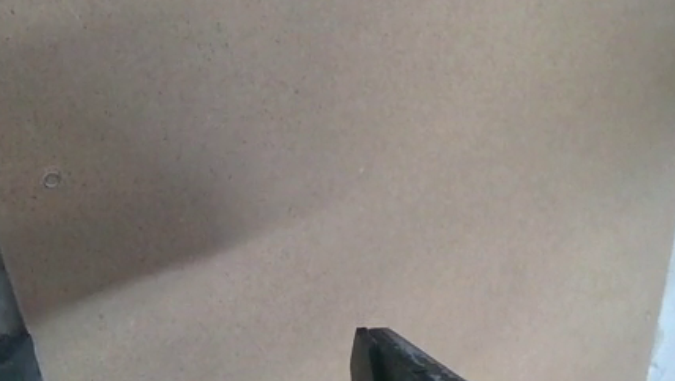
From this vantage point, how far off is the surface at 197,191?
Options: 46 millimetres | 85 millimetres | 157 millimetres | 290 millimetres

157 millimetres

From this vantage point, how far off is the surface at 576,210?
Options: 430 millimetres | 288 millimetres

288 millimetres

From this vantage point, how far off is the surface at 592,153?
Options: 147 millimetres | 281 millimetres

281 millimetres

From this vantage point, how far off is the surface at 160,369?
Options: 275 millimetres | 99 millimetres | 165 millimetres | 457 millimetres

165 millimetres

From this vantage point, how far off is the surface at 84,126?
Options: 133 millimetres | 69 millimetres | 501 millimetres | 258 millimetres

133 millimetres

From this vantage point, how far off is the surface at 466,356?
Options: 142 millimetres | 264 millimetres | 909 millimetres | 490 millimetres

264 millimetres

